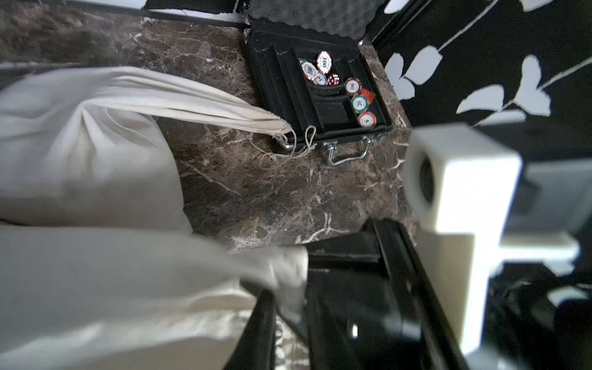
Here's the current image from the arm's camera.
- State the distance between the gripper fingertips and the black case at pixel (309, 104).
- 0.335 m
